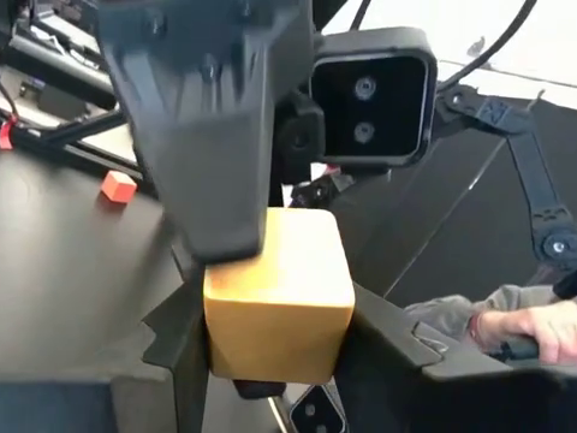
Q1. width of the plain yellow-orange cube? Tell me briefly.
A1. A grasp on the plain yellow-orange cube requires a jaw opening of about 0.028 metres.

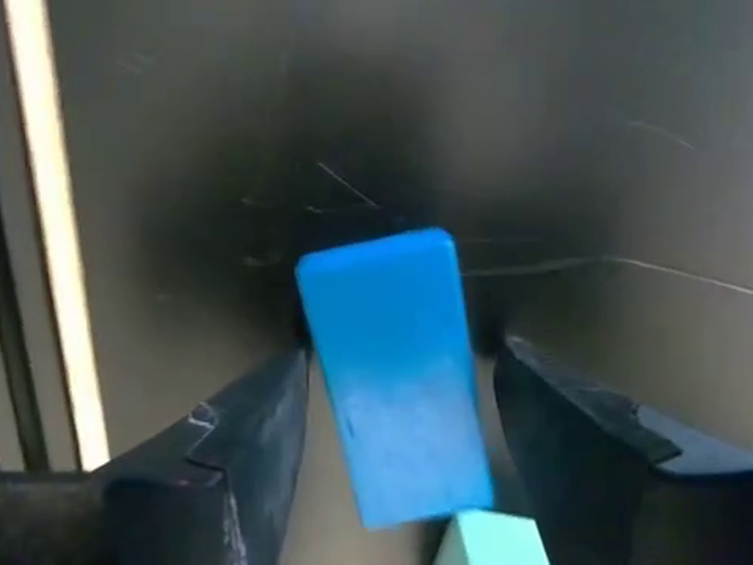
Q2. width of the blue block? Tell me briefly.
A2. A grasp on the blue block requires a jaw opening of about 0.029 metres.

